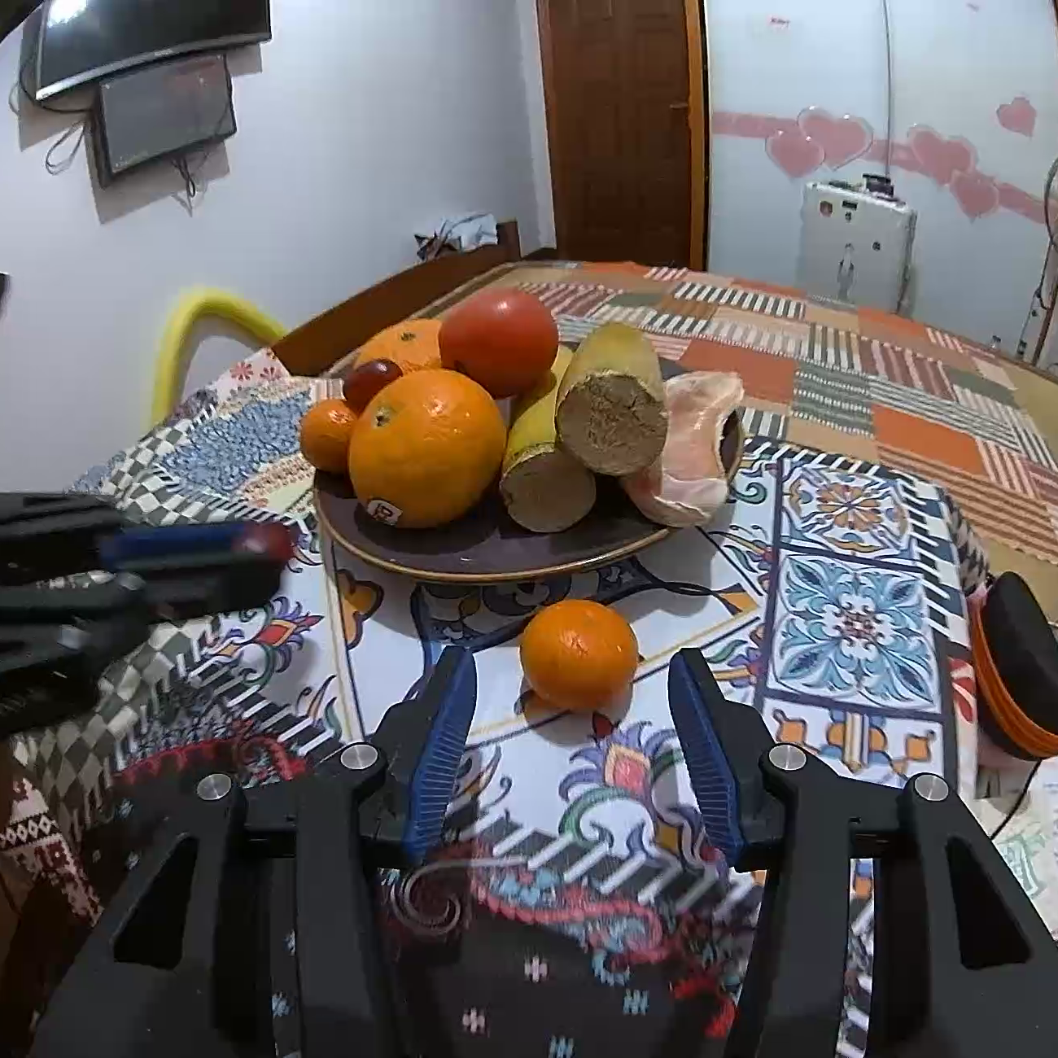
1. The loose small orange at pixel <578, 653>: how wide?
Roughly 0.034 meters.
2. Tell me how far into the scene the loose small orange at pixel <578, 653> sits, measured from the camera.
Roughly 0.132 meters.
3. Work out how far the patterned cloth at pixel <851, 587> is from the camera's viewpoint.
Roughly 0.173 meters.
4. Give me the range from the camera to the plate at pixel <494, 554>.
Roughly 0.178 meters.
